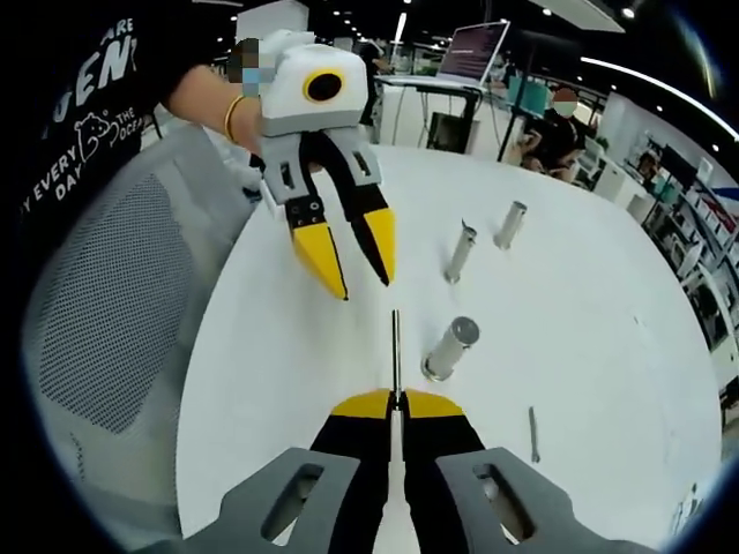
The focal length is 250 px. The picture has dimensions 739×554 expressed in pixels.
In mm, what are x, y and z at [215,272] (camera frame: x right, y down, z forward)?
(-211, -11, 252)

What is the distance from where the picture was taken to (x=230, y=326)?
7.42 inches

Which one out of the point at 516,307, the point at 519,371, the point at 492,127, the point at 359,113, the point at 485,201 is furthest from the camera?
the point at 492,127

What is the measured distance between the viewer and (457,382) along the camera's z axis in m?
0.178

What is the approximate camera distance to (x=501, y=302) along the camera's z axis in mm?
233

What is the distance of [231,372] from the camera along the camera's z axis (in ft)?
0.532

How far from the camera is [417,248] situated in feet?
0.898

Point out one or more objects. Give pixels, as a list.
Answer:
- mesh chair (128, 300)
- cotter pin (395, 342)

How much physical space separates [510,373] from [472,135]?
2130mm

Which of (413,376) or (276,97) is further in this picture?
(413,376)

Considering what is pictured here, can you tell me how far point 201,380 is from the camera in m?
0.151

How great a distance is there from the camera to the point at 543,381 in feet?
0.583

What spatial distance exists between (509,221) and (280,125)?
26.3cm

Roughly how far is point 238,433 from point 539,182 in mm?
710

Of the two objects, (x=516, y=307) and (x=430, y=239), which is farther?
(x=430, y=239)

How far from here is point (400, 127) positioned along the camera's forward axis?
66.19 inches

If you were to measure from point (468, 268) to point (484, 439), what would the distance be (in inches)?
6.99

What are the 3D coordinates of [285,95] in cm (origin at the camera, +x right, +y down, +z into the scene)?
(-6.1, -11.5, 10.8)
